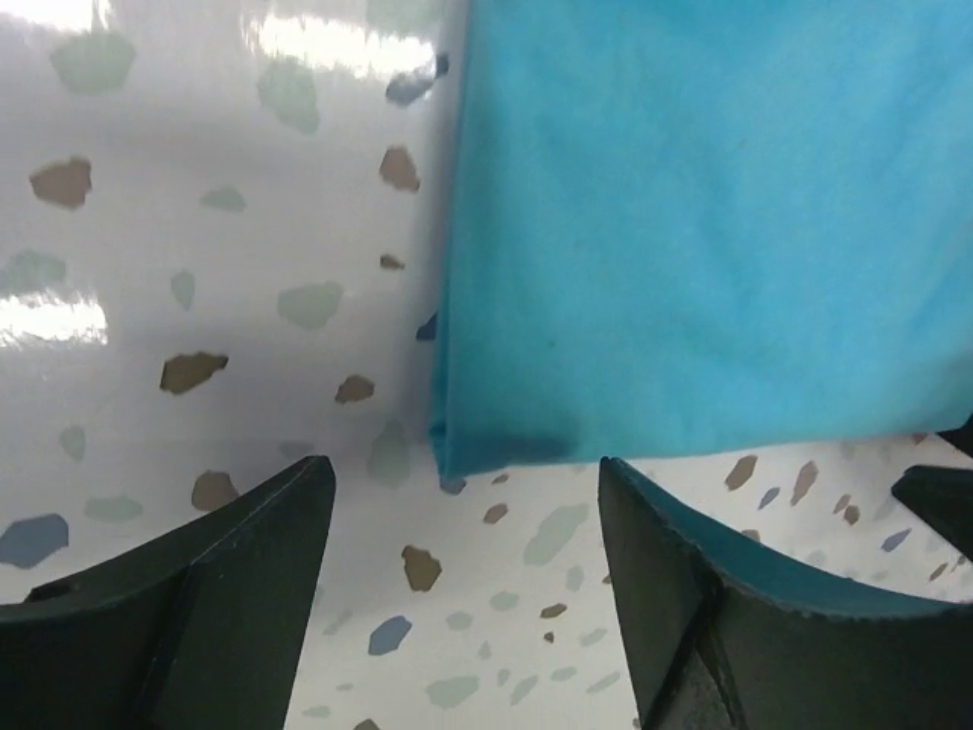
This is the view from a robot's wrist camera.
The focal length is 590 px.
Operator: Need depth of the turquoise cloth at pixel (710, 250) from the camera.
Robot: 163 mm
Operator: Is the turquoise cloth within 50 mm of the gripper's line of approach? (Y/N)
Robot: N
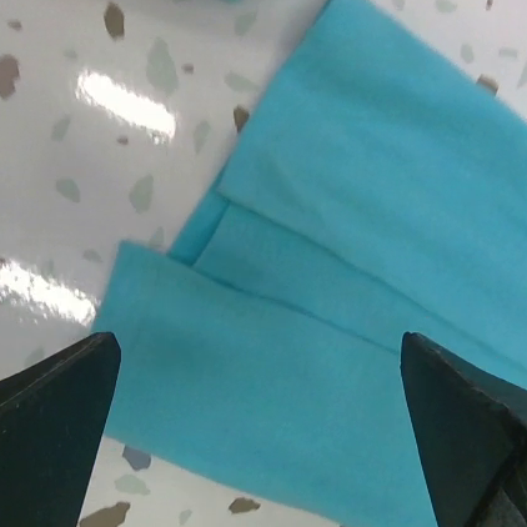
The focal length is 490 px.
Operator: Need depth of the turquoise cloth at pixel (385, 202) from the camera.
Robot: 233 mm
